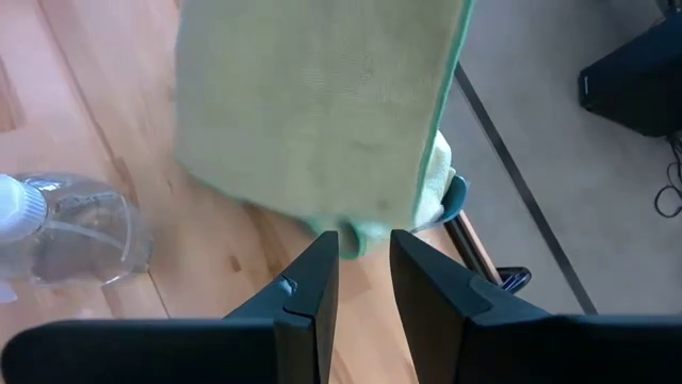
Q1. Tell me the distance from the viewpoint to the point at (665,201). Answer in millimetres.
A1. 2052 millimetres

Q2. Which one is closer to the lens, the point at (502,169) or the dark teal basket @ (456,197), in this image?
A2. the dark teal basket @ (456,197)

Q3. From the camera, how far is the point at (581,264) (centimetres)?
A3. 171.5 centimetres

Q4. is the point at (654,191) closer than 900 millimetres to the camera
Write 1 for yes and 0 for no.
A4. 0

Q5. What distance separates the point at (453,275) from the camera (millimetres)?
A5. 75 millimetres

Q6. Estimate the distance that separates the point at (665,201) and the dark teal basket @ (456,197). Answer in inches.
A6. 97.4 inches

